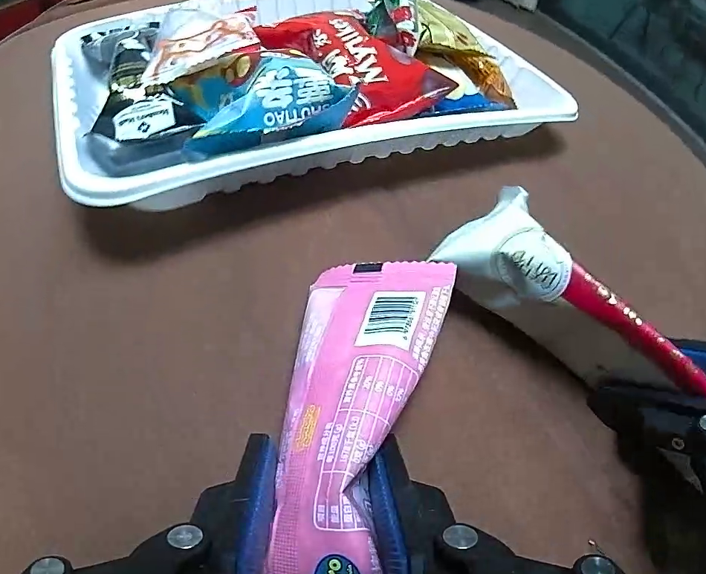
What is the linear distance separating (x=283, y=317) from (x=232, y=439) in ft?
0.134

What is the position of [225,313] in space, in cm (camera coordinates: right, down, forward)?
(-3.8, 0.8, 13.5)

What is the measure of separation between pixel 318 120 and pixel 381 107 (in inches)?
1.25

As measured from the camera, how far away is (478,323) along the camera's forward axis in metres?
0.148

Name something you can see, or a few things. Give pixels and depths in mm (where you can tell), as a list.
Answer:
- pink packet (358, 391)
- brown counter (1, 317): 121 mm

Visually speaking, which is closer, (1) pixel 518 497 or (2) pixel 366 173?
(1) pixel 518 497

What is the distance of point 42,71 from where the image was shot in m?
0.217

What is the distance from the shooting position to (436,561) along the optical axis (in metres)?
0.068

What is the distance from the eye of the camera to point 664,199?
0.738 feet

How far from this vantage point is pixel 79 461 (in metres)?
0.101

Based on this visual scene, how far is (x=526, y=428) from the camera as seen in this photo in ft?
0.422

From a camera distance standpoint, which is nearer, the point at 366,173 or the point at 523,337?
the point at 523,337

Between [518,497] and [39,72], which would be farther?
[39,72]

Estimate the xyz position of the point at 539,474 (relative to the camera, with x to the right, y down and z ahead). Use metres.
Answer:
(0.057, 0.054, 0.120)

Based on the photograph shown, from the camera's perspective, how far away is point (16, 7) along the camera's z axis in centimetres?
119.2

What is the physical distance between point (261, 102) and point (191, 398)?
0.097 meters

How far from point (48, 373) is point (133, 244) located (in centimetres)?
5.3

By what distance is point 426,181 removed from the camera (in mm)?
185
